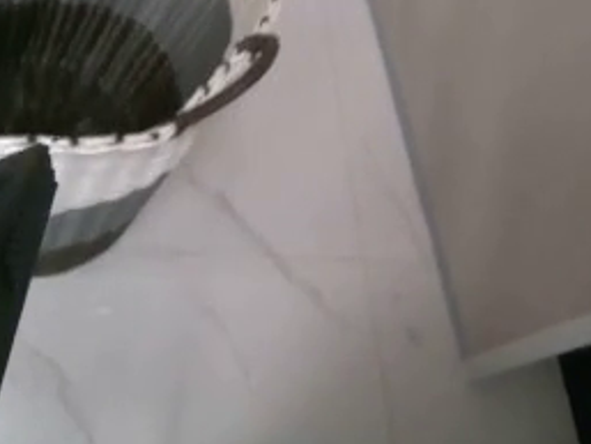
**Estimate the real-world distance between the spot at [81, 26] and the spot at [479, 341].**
76.4 centimetres

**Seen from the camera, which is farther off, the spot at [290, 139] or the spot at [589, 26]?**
the spot at [290, 139]

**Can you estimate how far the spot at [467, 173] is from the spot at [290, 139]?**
29.7 centimetres

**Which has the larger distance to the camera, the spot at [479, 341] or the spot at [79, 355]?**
the spot at [479, 341]

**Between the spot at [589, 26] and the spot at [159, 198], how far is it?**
66.6 centimetres

